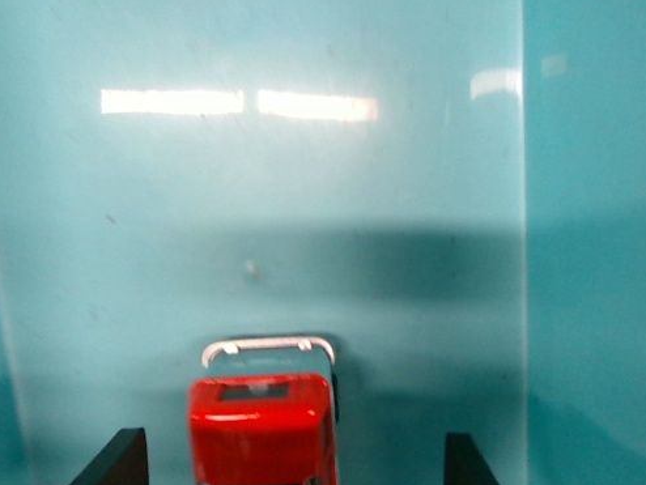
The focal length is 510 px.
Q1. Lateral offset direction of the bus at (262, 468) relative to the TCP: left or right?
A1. left

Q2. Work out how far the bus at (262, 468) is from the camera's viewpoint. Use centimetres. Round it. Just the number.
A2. 15

